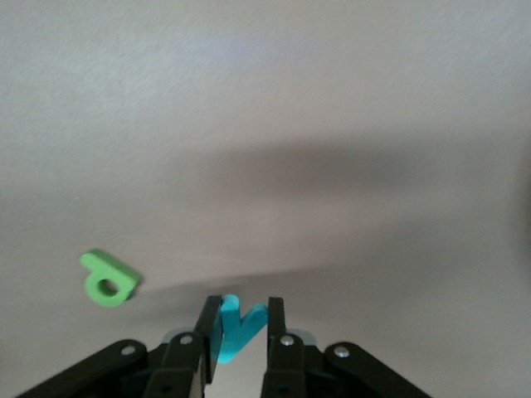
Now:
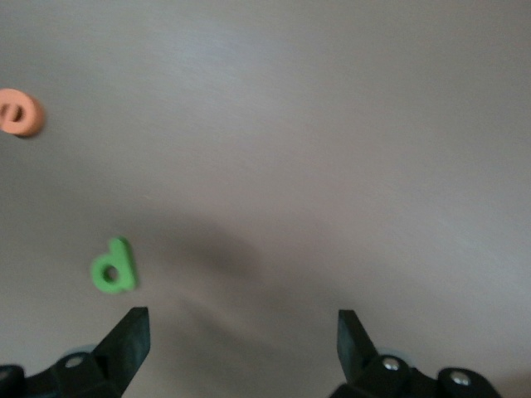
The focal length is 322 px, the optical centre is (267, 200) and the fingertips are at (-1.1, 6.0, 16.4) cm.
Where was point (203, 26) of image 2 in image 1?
out of view
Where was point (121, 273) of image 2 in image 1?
[117, 281]
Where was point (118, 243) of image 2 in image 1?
[89, 256]
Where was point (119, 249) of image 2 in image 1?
[94, 261]
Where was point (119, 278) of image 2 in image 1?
[118, 286]
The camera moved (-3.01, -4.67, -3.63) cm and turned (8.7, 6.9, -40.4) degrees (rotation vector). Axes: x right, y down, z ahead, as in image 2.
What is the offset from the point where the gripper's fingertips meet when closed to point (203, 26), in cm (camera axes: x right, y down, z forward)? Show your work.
Same point in image 1: out of view, so can't triangulate
Estimated depth ≈ 19.2 cm
Right of the camera = (x − centre x) × depth / focal length = (203 − 267) × 19.2 / 322 = -3.8 cm
Down from the camera = (y − centre y) × depth / focal length = (26 − 200) × 19.2 / 322 = -10.4 cm
From the fingertips = (right, down, depth) − fingertips = (-3.8, -10.4, 19.2) − (-1.1, 6.0, 16.4) = (-2.7, -16.4, 2.8) cm
Would the fingertips close on that exact spot? no
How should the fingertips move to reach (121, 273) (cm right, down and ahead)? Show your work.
Same point in image 1: (117, 281)
Lens distortion: small
With the camera's turn undone = (117, 281) rotated by (-8.7, -6.9, 40.4) degrees = (29, 194)
Disparity in x = 29 − 121 = -92 px
Pixels from centre = 29 − 267 = -238 px
Depth = (focal length × move right − pixels from centre × move ahead) / disparity = (322 × (-3.01) − (-238) × (-3.63)) / (-92) = (-969.22 − 863.94) / (-92) = -1833.16 / (-92) = 19.9 cm
Right of the camera = (x − centre x) × depth / focal length = (121 − 267) × 19.9 / 322 = -9.0 cm
Down from the camera = (y − centre y) × depth / focal length = (273 − 200) × 19.9 / 322 = 4.5 cm
From the fingertips = (right, down, depth) − fingertips = (-9.0, 4.5, 19.9) − (-1.1, 6.0, 16.4) = (-7.9, -1.5, 3.5) cm
Would the fingertips close on that exact spot? no
